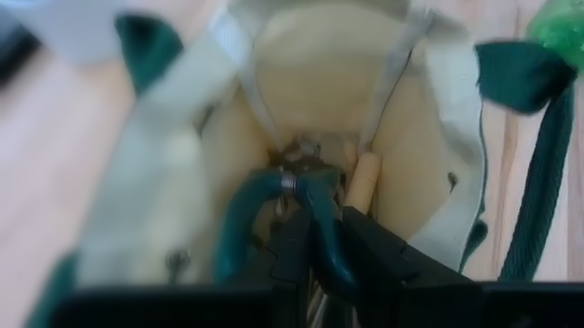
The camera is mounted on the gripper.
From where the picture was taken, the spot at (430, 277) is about 6 cm away.
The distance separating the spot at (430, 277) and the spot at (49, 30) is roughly 37 cm.
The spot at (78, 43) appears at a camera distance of 29 cm.
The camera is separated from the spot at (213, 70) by 12 cm.
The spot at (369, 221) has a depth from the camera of 9 cm.
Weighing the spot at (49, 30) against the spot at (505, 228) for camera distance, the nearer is the spot at (505, 228).
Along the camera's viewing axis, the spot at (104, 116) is 28 cm out.
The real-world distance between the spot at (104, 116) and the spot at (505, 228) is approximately 36 cm.
